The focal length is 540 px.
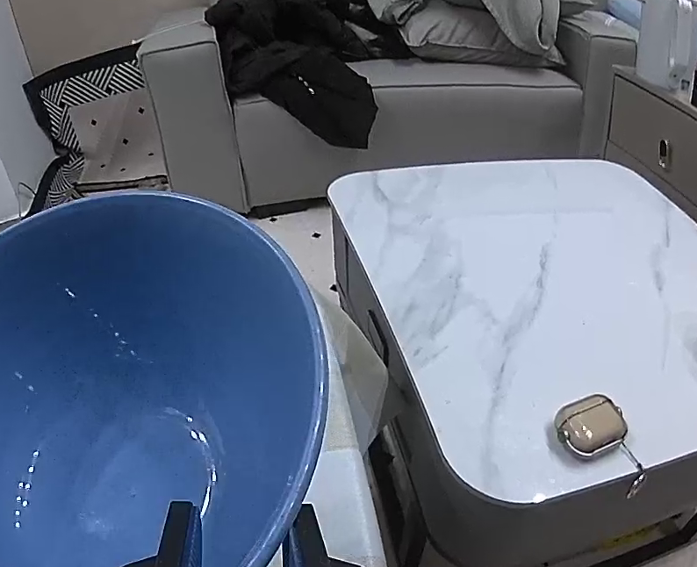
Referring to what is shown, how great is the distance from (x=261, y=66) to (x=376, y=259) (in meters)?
0.843

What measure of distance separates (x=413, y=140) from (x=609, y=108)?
1.859 ft

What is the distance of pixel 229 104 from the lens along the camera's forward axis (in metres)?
1.359

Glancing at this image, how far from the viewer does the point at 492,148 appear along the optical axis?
1.552 metres

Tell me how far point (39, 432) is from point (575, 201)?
2.872 feet

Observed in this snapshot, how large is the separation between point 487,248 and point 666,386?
1.005 feet

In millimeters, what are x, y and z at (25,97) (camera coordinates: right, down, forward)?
(-1184, -785, 1731)

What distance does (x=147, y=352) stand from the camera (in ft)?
0.667

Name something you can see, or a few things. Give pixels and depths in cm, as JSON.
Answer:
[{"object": "marble coffee table", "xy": [548, 272], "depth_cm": 69.1}, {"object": "small case", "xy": [588, 424], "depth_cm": 46.0}]

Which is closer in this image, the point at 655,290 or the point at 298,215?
the point at 655,290

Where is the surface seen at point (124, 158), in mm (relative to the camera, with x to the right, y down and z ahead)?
(-899, -552, 2070)

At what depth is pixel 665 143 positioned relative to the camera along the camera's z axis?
1.057 metres

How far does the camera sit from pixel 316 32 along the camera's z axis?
1.417 metres

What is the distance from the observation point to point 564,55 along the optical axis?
1.564 m

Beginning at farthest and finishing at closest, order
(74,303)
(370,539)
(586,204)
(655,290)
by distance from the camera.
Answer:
(586,204), (655,290), (370,539), (74,303)

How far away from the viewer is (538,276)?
682mm

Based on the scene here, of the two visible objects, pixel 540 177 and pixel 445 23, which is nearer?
pixel 540 177

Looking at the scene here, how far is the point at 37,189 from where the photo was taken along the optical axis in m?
1.756
